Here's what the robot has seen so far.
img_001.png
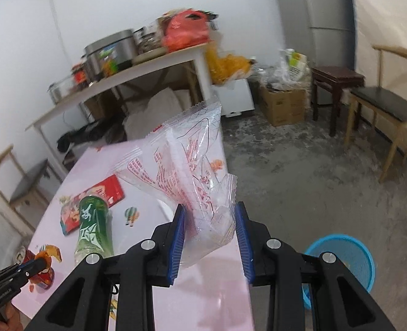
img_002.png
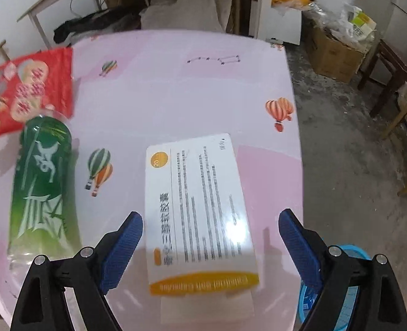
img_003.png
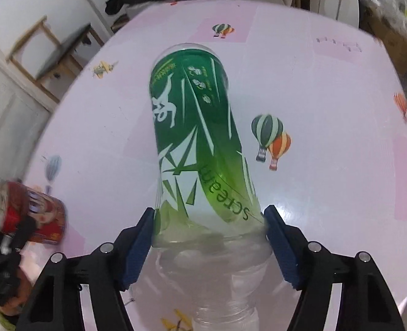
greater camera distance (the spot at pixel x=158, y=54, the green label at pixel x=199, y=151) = the spot at pixel x=158, y=54
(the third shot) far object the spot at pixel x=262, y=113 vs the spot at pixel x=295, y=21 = the spot at pixel x=295, y=21
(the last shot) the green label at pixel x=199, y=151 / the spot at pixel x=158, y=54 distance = 23.9 cm
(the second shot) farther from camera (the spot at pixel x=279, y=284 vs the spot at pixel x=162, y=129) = the spot at pixel x=162, y=129
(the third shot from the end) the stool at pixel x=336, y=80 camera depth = 86.4 cm
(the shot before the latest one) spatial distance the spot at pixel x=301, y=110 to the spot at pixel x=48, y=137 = 96.6 cm
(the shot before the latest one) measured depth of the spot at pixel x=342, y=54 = 75.8 cm
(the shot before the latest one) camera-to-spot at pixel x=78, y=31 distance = 64.1 cm
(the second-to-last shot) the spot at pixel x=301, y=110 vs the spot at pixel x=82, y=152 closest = the spot at pixel x=82, y=152
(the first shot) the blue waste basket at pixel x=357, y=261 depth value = 38.0 cm
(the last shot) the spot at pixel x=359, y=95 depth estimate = 15.2 cm
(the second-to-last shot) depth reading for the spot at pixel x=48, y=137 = 13.3 cm
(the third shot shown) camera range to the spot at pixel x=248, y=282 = 8.4 cm
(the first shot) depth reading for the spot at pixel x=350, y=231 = 59.8 cm
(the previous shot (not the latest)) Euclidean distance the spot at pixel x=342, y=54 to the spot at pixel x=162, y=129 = 123.4 cm
